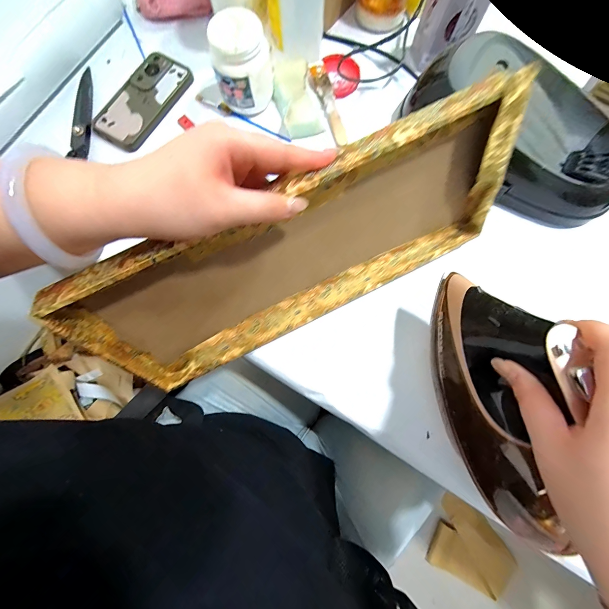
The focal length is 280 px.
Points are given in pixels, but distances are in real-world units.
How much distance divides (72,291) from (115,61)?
0.489m

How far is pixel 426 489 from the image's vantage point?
0.443m

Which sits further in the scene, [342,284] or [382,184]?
[342,284]

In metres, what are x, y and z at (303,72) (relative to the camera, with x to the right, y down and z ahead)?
(-0.002, -0.340, 0.415)

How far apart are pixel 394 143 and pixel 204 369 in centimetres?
30.6

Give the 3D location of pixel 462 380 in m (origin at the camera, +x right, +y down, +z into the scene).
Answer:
(0.150, 0.073, 0.269)

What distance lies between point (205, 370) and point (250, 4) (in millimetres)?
494

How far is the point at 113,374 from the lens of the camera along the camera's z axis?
2.242 ft

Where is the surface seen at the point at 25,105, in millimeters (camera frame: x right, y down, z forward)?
(-410, -293, 416)

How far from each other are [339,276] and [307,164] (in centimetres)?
15.4

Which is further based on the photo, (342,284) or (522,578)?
(522,578)

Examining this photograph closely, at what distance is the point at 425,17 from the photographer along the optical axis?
0.404m

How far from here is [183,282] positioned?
0.891 ft

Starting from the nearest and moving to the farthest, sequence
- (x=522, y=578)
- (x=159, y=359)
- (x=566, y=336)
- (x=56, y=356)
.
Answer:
(x=566, y=336) → (x=159, y=359) → (x=56, y=356) → (x=522, y=578)

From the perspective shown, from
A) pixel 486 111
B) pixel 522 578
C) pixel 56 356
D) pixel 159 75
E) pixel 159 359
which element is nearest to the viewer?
pixel 486 111

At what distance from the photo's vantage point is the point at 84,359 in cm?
69.1

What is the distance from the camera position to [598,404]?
0.160 meters

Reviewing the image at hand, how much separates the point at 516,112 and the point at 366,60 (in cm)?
30.2

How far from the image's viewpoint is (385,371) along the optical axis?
14.25 inches

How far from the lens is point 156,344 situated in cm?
31.0

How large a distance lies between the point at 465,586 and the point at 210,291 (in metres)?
1.245

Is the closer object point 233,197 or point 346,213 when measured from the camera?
point 233,197

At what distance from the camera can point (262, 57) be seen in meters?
0.369
